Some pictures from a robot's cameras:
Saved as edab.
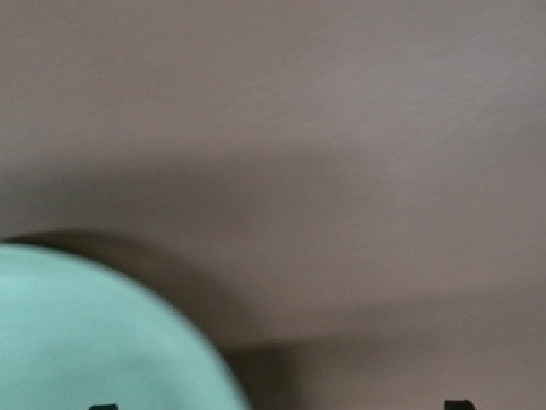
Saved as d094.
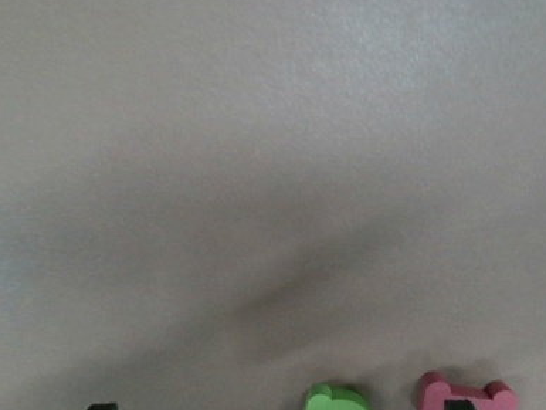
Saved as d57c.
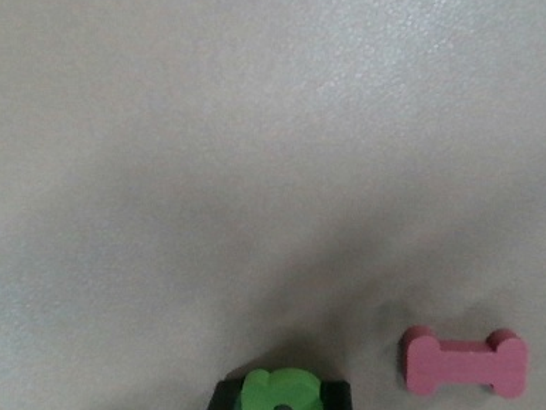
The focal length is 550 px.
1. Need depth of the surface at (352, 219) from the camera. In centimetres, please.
14.7 cm
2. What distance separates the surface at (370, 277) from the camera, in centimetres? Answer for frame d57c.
14.9 cm
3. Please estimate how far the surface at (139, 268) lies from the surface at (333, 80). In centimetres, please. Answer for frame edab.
10.8 cm
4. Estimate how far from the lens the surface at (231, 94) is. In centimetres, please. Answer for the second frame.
17.9 cm
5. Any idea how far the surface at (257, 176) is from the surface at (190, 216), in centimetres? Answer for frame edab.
3.1 cm
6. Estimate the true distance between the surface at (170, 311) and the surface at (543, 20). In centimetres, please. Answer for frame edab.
18.4 cm
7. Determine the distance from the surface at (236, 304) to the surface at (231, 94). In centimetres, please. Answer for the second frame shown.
7.0 cm
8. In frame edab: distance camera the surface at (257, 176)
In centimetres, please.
22.0 cm
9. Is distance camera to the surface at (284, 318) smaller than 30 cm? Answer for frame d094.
Yes
